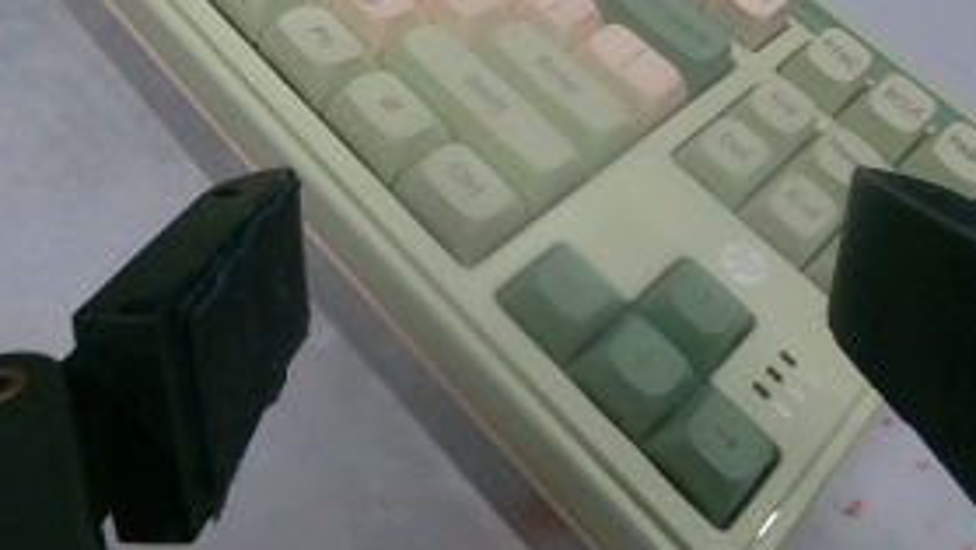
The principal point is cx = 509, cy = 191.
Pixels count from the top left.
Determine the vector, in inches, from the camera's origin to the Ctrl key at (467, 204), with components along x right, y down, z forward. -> (-0.3, 0.1, 5.8)
